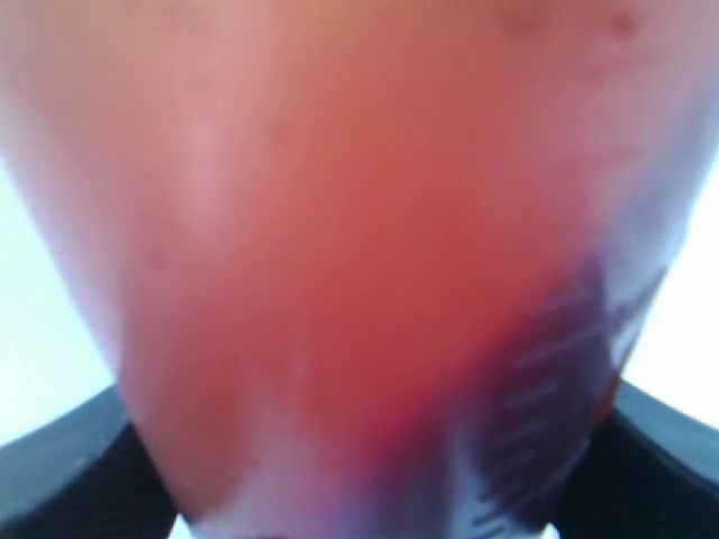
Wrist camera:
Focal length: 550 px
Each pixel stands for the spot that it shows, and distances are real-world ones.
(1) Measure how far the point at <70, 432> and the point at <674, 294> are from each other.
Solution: 431 mm
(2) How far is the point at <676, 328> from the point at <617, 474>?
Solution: 382 mm
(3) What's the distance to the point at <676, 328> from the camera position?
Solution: 407 mm
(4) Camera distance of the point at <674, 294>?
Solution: 410 mm
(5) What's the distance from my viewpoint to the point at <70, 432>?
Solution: 77 mm
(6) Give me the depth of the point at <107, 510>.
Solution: 75 mm
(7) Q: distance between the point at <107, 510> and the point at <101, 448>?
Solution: 9 mm
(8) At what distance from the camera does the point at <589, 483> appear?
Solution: 87 mm
